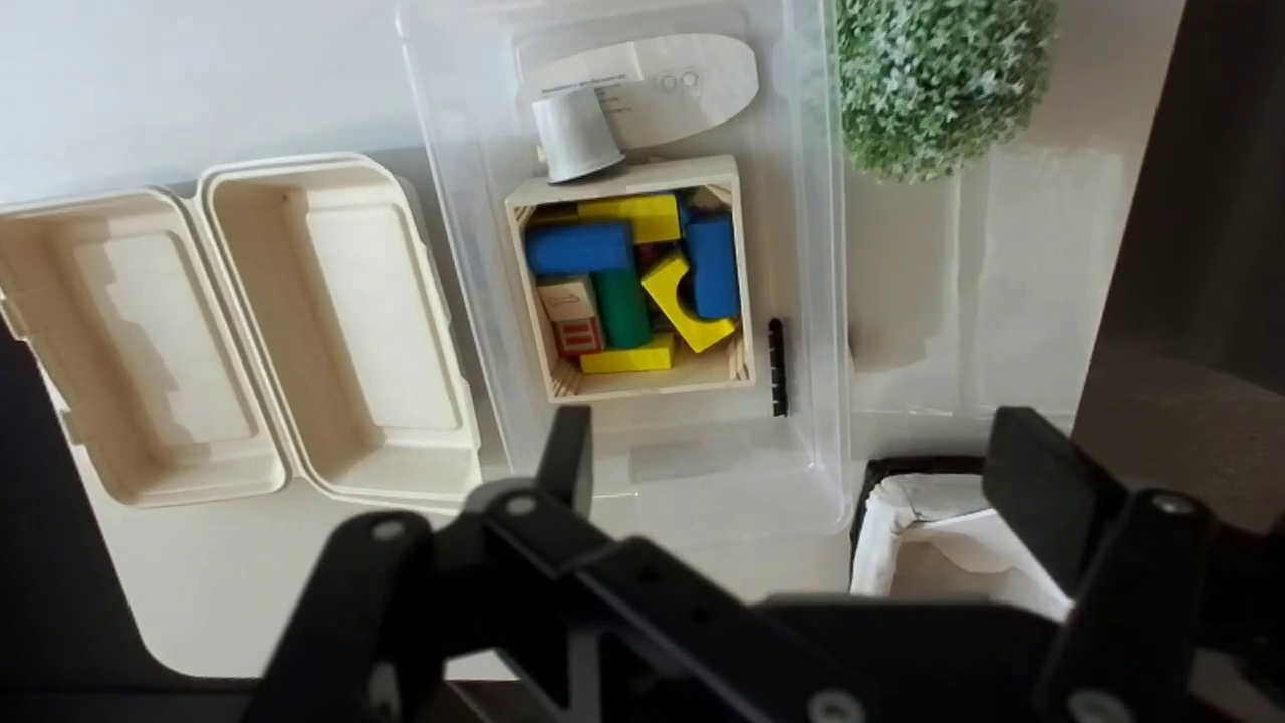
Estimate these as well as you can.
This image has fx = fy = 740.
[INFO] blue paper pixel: Not found.
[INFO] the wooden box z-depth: 48 centimetres.
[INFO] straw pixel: Not in the image.
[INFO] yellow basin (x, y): Not visible.
